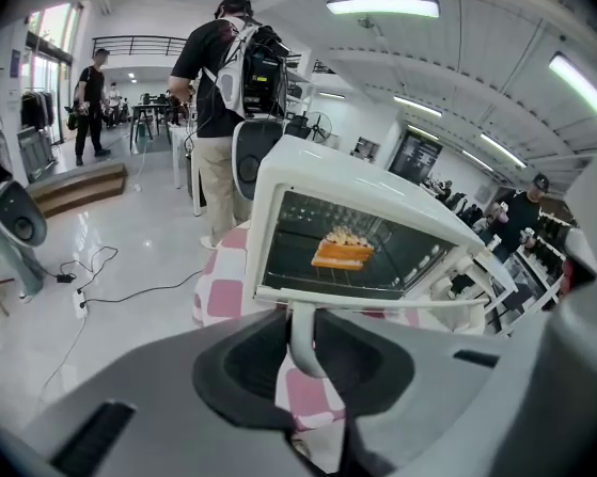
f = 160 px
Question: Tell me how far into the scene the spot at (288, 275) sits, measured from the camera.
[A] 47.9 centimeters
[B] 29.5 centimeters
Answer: B

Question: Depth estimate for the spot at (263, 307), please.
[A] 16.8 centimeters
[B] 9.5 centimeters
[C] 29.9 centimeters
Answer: C

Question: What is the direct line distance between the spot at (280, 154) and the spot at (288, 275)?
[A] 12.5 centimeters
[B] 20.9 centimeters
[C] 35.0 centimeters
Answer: B

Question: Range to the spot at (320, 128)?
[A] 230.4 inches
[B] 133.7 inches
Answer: B

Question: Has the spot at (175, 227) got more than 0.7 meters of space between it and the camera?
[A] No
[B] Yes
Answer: B

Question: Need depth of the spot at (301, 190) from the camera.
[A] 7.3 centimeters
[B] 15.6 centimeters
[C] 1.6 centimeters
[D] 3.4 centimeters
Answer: B

